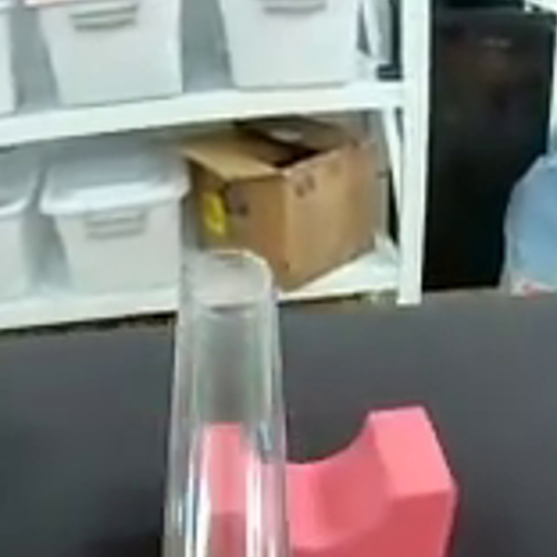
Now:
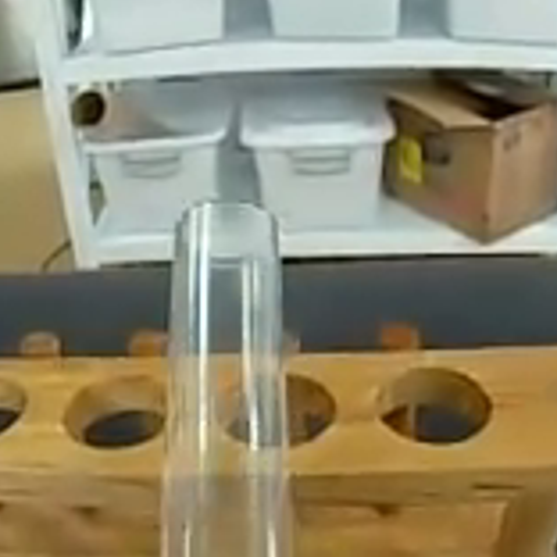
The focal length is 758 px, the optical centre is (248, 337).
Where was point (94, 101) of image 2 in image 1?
out of view
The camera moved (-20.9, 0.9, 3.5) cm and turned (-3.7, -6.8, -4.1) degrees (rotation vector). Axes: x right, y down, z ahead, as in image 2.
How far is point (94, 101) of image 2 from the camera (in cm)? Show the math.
In image 1: out of view, so can't triangulate
Depth by eye ≈ 140.5 cm
